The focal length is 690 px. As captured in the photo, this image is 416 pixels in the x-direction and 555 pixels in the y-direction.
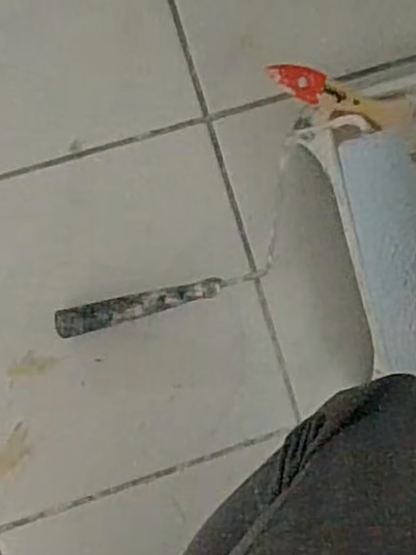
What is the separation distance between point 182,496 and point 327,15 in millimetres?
474

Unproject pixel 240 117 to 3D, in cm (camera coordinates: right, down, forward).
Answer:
(3.0, -14.8, 64.3)

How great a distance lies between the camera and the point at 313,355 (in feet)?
2.130

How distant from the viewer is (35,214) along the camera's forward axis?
614 mm

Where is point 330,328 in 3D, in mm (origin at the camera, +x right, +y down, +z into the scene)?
(115, 48, 645)

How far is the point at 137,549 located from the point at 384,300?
1.045 feet

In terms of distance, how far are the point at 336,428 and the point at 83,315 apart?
27.5 centimetres

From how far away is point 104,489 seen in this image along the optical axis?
2.059 ft

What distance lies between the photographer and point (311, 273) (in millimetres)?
642

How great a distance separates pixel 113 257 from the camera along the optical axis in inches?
25.02

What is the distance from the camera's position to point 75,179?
624 mm

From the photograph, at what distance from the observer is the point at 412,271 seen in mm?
559

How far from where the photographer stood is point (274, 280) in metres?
0.644

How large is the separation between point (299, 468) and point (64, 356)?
29.1cm

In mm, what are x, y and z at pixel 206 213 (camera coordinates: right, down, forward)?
(-1, -60, 647)

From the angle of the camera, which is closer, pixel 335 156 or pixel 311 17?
pixel 335 156

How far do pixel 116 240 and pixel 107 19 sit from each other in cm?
20.1

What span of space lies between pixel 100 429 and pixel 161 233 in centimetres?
19.0

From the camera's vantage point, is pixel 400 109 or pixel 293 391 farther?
pixel 293 391

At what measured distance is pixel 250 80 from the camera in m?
0.643
